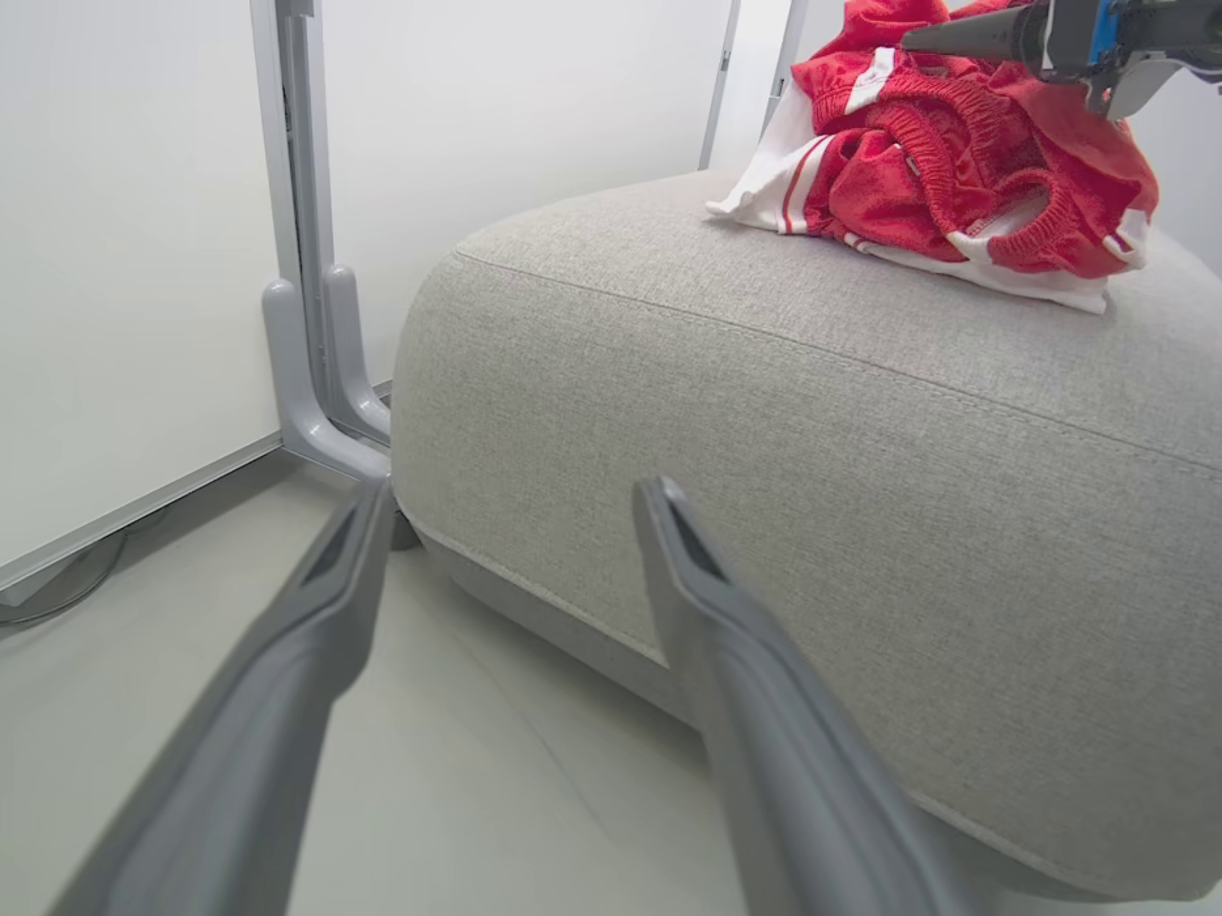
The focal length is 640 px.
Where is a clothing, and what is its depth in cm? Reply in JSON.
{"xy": [937, 170], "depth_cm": 33.2}
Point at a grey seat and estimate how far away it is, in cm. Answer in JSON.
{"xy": [873, 458], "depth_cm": 29.9}
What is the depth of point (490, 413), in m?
0.424
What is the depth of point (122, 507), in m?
0.579
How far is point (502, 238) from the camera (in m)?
0.443
